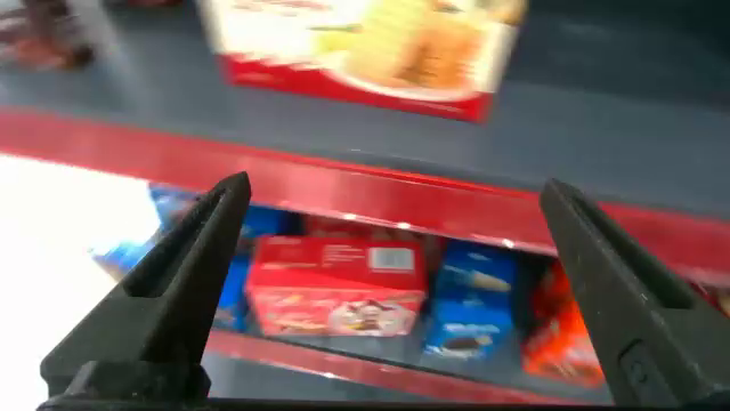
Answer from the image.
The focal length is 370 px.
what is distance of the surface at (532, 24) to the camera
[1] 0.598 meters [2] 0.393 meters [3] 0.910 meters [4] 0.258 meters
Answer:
[2]
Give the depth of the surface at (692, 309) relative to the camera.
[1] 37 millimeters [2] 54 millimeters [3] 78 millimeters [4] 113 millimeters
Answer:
[3]
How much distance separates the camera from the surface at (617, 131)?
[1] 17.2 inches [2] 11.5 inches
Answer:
[2]
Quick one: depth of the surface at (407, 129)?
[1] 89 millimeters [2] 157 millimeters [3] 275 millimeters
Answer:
[3]
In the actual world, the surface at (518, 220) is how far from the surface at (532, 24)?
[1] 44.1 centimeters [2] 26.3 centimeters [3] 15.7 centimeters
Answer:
[2]
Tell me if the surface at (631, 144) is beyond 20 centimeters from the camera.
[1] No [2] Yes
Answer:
[2]
